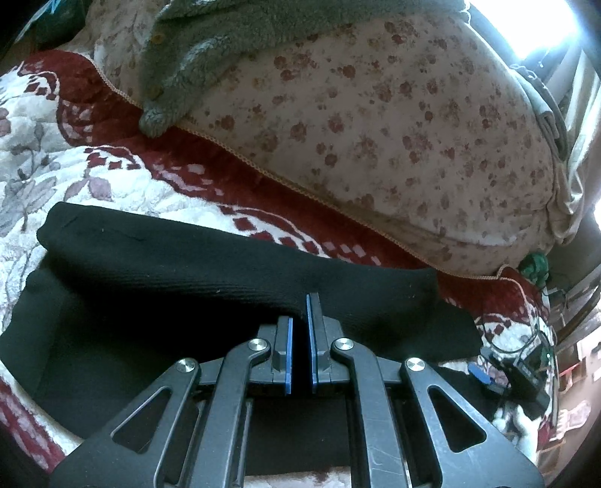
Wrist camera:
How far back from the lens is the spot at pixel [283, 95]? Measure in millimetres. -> Around 307 millimetres.
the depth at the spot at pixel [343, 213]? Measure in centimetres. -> Around 38.6 centimetres.
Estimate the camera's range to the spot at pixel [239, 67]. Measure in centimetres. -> Around 28.3 centimetres.
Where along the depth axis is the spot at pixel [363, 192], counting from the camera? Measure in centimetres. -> Around 36.9 centimetres.
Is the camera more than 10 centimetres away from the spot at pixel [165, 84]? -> Yes.
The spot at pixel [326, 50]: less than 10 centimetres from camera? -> No.
